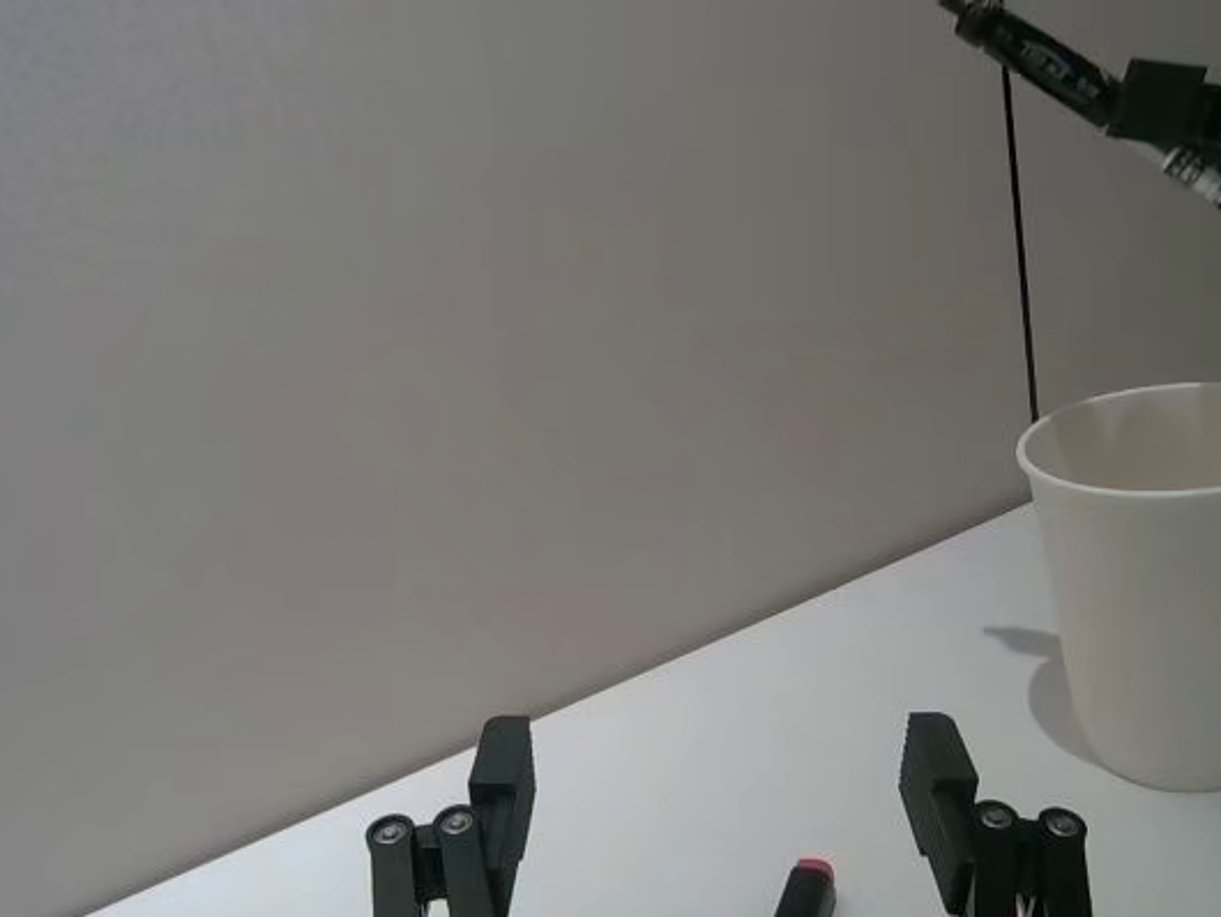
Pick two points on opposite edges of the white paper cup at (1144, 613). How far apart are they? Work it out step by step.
Real size ≈ 12.9 cm
Edges: (1107, 765), (1200, 385)
Apparent size = √((1200 - 1107)² + (765 - 385)²) = 391 px
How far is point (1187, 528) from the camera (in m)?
0.23
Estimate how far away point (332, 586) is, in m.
0.37
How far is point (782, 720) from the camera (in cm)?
38.0
